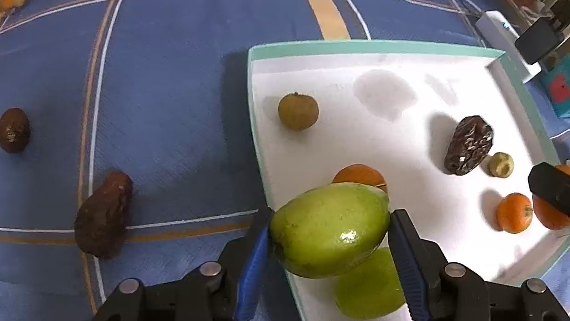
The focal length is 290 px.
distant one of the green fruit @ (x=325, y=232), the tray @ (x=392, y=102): The tray.
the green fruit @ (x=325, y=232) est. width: 0.046 m.
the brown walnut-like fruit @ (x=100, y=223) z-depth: 0.113 m.
